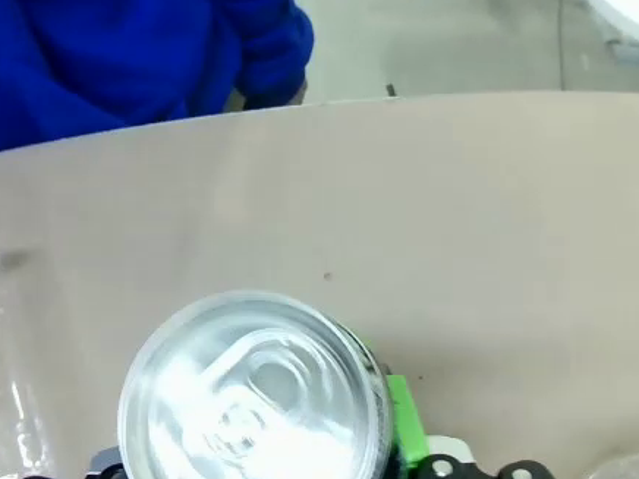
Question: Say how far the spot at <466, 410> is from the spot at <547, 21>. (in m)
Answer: Estimated: 1.394 metres.

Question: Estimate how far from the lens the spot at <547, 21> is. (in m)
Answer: About 1.297 metres from the camera.

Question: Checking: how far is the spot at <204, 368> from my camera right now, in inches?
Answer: The spot at <204, 368> sits about 4.3 inches away.

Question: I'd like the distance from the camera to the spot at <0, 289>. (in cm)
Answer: 25.7 centimetres, roughly.

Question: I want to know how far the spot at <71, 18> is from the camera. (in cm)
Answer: Roughly 29.3 centimetres.

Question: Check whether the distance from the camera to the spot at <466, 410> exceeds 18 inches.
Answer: no

